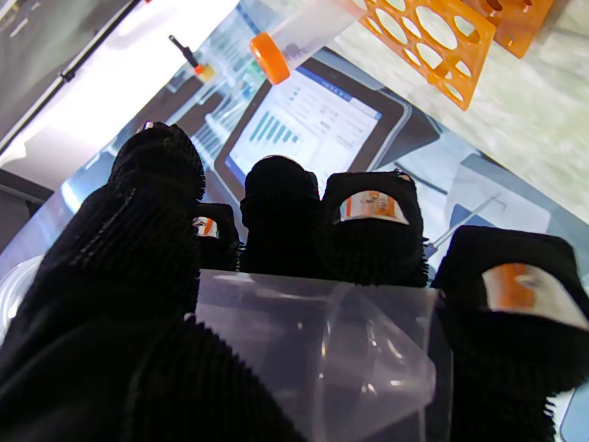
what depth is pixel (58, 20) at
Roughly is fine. 161 cm
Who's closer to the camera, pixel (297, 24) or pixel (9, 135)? pixel (297, 24)
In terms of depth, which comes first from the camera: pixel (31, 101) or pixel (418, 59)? pixel (418, 59)
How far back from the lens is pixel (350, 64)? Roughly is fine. 82 cm
